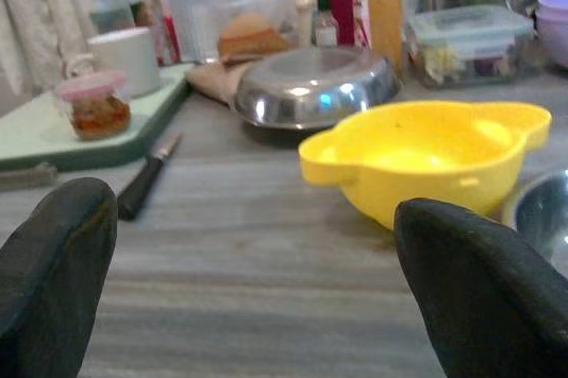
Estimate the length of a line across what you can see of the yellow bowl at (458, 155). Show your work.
Real size: about 13.2 cm
Edges: (306, 180), (546, 141)
Apparent size = sqrt((546 - 306)^2 + (180 - 141)^2) = 243 px
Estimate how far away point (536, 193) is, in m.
0.22
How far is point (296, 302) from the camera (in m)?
0.23
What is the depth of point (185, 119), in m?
0.54
